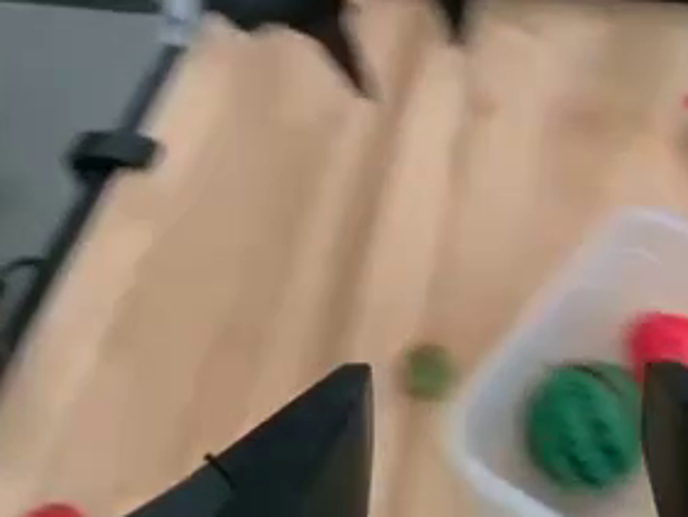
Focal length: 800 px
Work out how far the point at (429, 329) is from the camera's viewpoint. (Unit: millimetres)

450

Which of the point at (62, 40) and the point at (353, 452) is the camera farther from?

point at (62, 40)

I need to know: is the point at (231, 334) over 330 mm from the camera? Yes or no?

Yes.

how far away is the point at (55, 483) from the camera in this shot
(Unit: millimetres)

416

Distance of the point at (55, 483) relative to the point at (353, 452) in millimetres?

370

